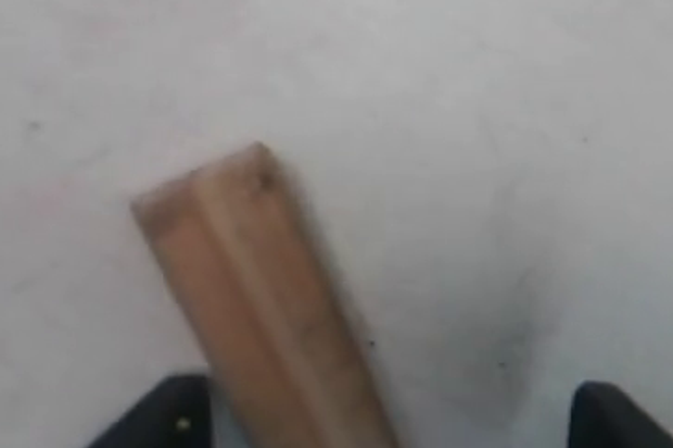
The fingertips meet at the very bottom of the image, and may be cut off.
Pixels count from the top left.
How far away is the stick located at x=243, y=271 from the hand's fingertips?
3.1 cm
